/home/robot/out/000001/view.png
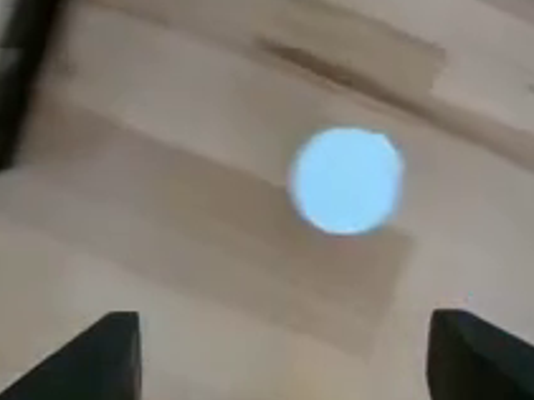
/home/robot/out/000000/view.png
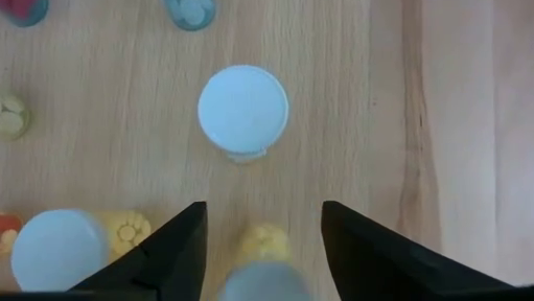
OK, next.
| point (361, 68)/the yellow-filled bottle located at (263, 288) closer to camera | The yellow-filled bottle located at (263, 288). |
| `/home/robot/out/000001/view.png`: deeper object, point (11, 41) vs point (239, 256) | Point (239, 256). |
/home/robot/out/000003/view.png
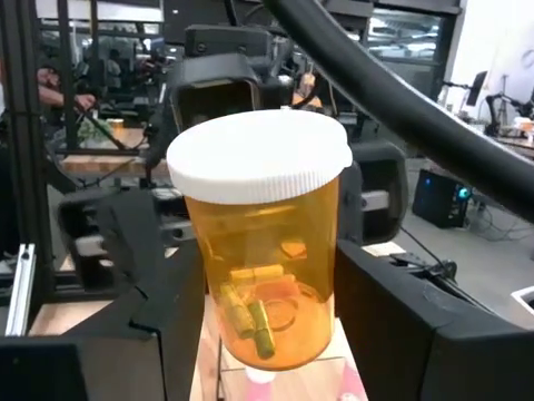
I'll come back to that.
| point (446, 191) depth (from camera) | 334.3 cm. |
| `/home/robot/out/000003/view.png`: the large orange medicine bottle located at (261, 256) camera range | 8.2 cm. |
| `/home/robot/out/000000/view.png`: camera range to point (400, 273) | 6.9 cm. |
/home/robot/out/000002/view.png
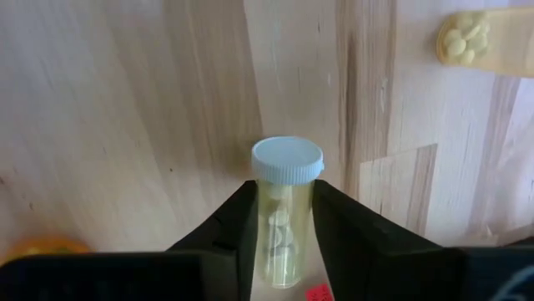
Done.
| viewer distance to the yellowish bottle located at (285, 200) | 10.0 cm. |
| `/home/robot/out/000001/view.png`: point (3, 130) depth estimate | 25.7 cm. |
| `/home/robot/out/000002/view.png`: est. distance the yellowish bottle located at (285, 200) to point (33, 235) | 9.0 cm. |
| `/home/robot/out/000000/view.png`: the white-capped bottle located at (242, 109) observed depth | 9.7 cm. |
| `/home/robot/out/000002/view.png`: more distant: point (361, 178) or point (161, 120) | Point (361, 178). |
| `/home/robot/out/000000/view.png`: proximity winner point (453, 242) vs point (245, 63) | Point (245, 63). |
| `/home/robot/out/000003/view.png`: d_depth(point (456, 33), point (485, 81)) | 110.9 cm. |
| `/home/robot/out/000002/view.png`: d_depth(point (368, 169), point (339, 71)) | 2.2 cm. |
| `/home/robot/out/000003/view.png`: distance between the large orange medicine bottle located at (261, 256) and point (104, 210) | 11.9 cm. |
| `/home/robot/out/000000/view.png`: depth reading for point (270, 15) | 16.7 cm. |
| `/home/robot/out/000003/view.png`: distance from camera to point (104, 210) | 17.1 cm. |
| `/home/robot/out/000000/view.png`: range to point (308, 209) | 15.6 cm. |
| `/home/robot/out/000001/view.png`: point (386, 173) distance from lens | 20.4 cm. |
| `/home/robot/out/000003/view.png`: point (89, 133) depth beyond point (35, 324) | 115.9 cm. |
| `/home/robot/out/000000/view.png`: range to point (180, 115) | 15.7 cm. |
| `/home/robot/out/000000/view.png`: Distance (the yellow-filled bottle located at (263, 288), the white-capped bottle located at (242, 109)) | 5.0 cm. |
